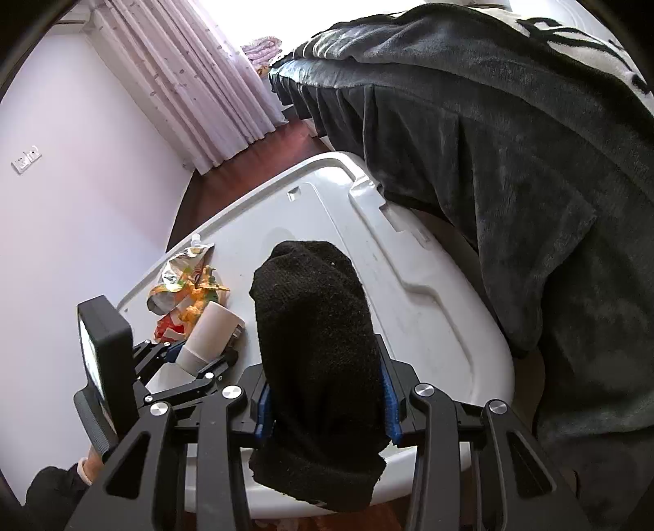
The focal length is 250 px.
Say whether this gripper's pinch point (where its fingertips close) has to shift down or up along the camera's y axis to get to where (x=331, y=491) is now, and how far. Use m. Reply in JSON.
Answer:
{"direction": "down", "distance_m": 0.040}

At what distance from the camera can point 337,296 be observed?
9.0 cm

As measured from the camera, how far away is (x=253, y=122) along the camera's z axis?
5.093ft

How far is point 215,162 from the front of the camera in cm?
170.1

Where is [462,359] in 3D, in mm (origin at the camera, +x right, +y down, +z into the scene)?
(95, 54, 156)

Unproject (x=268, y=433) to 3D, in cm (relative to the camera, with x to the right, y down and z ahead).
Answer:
(-2.0, 5.0, 7.1)

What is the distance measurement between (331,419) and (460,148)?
0.595ft

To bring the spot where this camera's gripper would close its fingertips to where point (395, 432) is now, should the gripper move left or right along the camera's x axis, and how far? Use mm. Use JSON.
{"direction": "right", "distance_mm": 19}

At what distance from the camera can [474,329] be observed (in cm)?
15.6

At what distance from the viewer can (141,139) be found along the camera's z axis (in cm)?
111.1

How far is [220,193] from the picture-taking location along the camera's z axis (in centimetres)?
143.1

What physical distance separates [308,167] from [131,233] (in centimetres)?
103.0

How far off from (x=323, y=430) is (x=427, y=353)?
0.382ft

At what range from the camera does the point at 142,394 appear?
12.9cm

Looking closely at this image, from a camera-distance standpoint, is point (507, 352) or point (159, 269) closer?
point (507, 352)

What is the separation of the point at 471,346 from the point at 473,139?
0.139 meters

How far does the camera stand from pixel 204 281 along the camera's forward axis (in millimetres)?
285

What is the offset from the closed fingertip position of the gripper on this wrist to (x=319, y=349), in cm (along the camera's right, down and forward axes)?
(-0.4, -1.4, -4.4)

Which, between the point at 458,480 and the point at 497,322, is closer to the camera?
the point at 458,480

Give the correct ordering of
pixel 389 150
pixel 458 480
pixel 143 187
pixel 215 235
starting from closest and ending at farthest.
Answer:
pixel 458 480, pixel 389 150, pixel 215 235, pixel 143 187

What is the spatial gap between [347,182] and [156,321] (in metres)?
0.367

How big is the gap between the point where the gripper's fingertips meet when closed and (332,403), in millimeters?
49

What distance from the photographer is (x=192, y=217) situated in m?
1.427

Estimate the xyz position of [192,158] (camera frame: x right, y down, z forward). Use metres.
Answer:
(-1.082, -0.991, 1.601)

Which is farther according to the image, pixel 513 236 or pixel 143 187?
pixel 143 187

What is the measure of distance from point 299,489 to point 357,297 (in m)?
0.079

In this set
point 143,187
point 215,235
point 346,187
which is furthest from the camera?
point 143,187
